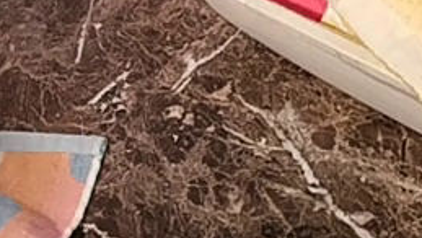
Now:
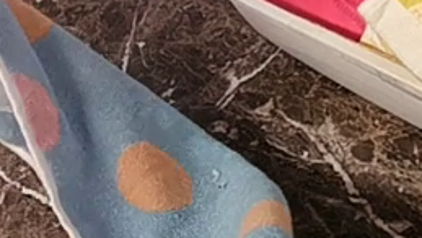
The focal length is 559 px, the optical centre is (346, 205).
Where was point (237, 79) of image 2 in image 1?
[194, 61]
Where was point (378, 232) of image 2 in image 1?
[339, 224]
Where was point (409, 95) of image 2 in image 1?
[372, 79]
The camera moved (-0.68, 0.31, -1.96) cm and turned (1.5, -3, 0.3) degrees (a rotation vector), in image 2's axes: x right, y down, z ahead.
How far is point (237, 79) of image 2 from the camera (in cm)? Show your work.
Same point in image 1: (194, 61)
Lens distortion: too large to triangulate
Depth ≈ 41.6 cm
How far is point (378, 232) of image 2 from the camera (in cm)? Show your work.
Same point in image 1: (339, 224)
Lens distortion: small
Without the rotation = (339, 224) rotated by (-1.5, 3, -0.3) degrees = (368, 239)
Disparity in x = 368 - 378 = -10 px
Pixels from centre = 368 - 346 = 22 px
Depth = (focal length * move right - pixels from centre * move ahead) / disparity = (559 * (-0.68) - 22 * (-1.96)) / (-10) = (-380.12 - (-43.12)) / (-10) = -337 / (-10) = 33.7 cm
